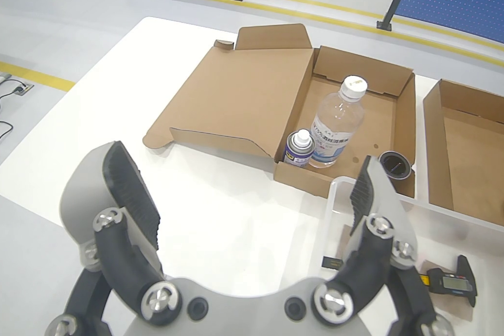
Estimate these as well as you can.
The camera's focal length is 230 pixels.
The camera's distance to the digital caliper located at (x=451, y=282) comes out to 12 inches.
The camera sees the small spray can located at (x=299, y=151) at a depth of 13 inches.
